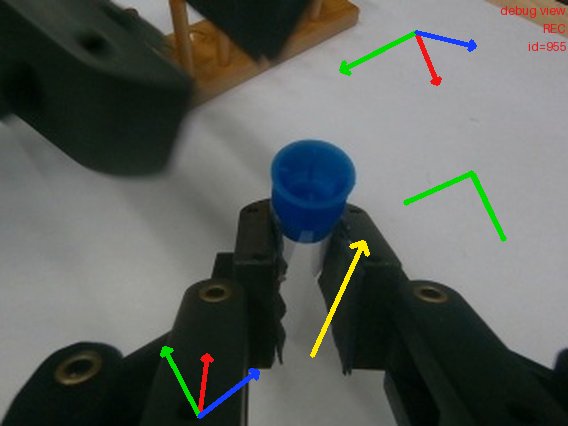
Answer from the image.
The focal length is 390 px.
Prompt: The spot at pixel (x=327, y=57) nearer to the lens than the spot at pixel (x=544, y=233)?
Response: no

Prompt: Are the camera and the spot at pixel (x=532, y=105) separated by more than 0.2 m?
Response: yes

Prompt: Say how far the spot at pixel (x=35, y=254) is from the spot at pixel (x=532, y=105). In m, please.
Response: 0.348

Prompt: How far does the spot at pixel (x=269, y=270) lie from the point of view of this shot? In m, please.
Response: 0.074

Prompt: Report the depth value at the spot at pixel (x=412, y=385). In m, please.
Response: 0.068

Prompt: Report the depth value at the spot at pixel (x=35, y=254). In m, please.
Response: 0.204

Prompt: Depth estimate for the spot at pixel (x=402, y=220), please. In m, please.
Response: 0.232

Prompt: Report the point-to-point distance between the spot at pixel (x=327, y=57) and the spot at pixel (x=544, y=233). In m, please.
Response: 0.197

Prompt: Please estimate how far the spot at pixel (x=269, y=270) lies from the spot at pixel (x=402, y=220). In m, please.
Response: 0.174

